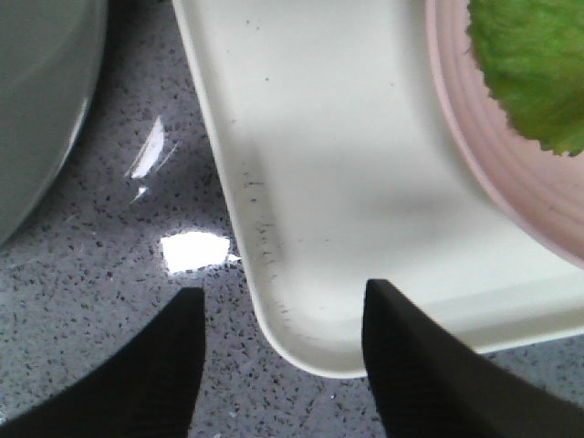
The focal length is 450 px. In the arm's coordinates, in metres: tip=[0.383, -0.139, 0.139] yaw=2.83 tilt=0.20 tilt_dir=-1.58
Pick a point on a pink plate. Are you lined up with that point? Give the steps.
Pink plate: at (536, 186)
Where the gripper would land: (287, 246)
Gap right in the image ≈ 0.094 m
Gap up in the image ≈ 0.026 m
Image right, in the arm's axes = (cos(yaw), sin(yaw)) = (cos(2.83), sin(2.83)) = (-0.952, 0.307)
Image up, in the arm's axes = (-sin(yaw), cos(yaw)) = (-0.307, -0.952)
Move = gap right × image right + gap up × image up = 0.094 × (-0.952, 0.307) + 0.026 × (-0.307, -0.952) = (-0.097, 0.004) m
Target = tip + move = (0.383, -0.139) + (-0.097, 0.004) = (0.286, -0.135) m
Length of the move = √((-0.097)² + 0.004²) = 0.097 m
Lined up (within 0.02 m)? 0.097 ≥ 0.02, so no
